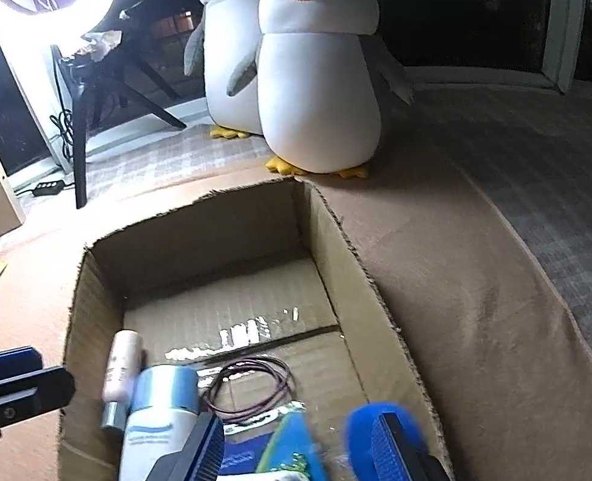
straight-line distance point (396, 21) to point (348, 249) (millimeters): 528
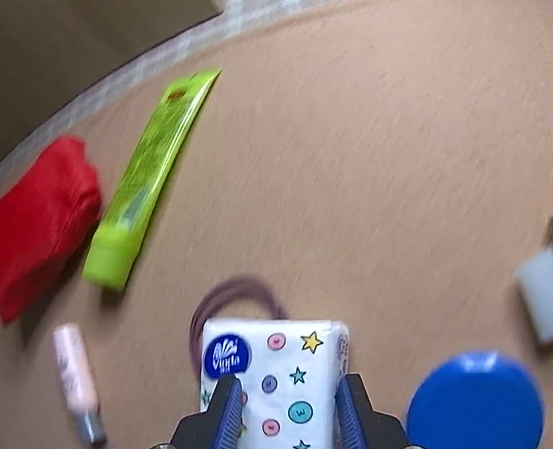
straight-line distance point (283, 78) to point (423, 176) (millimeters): 106
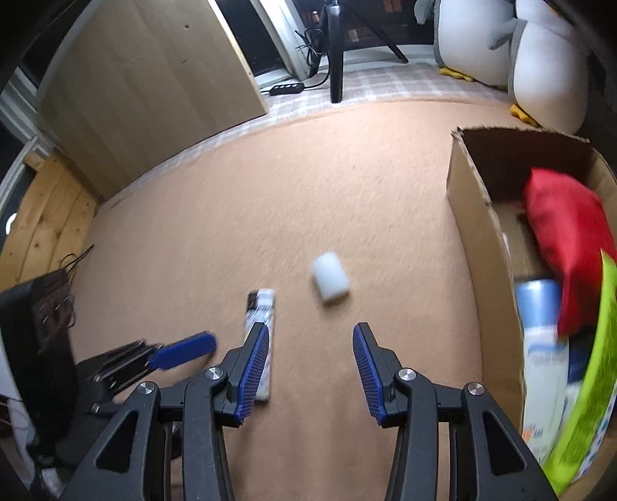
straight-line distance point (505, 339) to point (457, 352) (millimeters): 50
